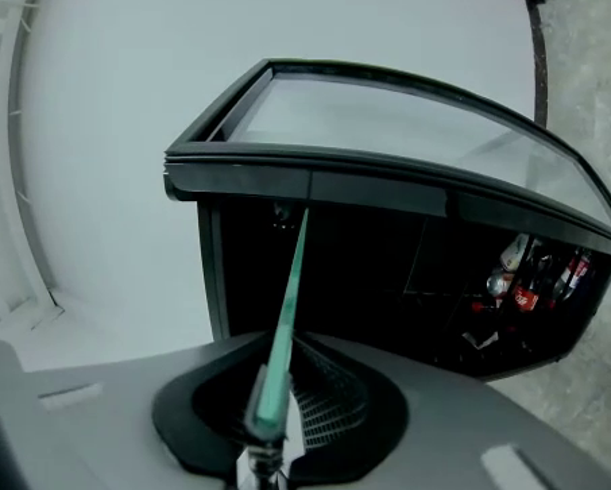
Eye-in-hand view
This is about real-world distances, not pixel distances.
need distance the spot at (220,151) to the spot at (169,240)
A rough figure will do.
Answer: 25 in
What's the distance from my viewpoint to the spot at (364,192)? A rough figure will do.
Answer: 7 in
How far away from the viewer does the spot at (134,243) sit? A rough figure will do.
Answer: 26 in
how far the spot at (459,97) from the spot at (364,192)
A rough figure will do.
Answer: 18 in
